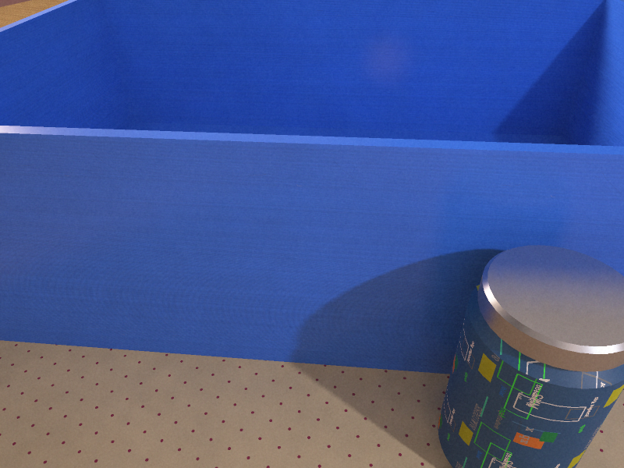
Which one is farther, camera-wise: the jar at column 535, row 361 or the spot at column 252, row 452?
spot at column 252, row 452
Which one is farther, camera-wise: the spot at column 47, row 279 or the spot at column 111, row 122?
spot at column 111, row 122
Which one is farther, camera-wise: the spot at column 202, row 257 or the spot at column 572, row 381?
spot at column 202, row 257
How far away does the spot at column 252, row 348 sit from the point where this was shot (mm)? Just the number.
336
The spot at column 218, row 366: more than 200 millimetres from the lens or not? (Y/N)
Y
